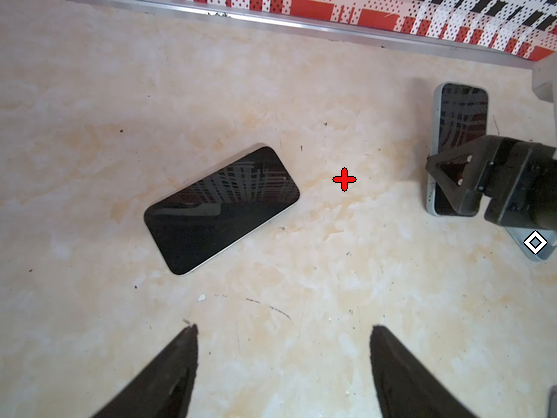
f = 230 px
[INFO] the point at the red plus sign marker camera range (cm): 28.0
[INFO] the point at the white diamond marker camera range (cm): 30.5
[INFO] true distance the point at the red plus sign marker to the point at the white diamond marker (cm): 27.6
